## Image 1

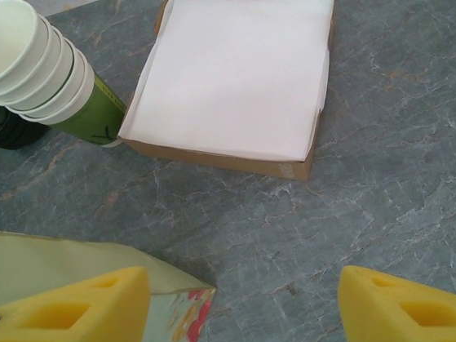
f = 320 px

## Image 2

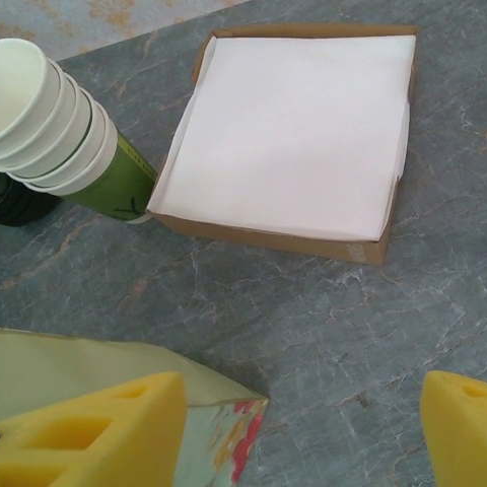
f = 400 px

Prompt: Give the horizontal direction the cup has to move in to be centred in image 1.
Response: right

